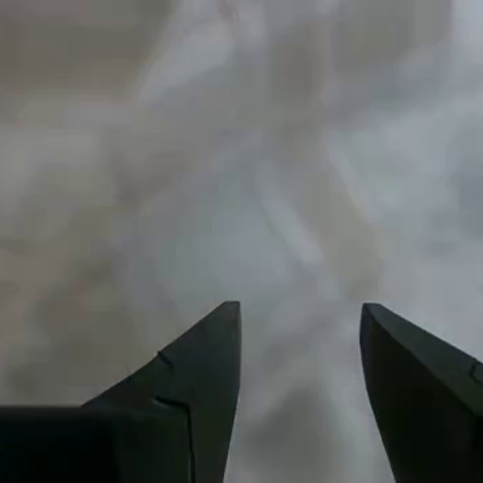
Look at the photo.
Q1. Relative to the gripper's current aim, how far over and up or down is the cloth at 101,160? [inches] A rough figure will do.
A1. left by 3 in; up by 1 in

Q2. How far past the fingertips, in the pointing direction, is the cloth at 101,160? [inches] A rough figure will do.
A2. ~2 in

